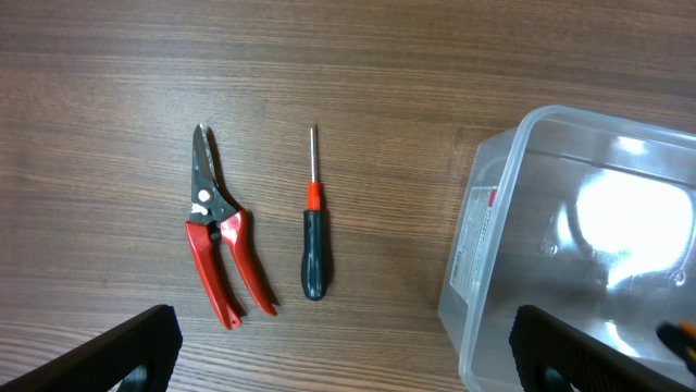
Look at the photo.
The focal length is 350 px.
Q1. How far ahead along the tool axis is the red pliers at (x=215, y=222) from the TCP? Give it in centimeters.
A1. Approx. 18.6 centimeters.

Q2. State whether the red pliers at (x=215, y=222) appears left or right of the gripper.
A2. Left for the red pliers at (x=215, y=222).

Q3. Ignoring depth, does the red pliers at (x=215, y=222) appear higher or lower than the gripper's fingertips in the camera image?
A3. In the camera image, the red pliers at (x=215, y=222) appears higher than the gripper's fingertips.

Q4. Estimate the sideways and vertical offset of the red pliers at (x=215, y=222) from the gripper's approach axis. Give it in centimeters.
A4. It's 11.2 centimeters to the left and 7.8 centimeters down.

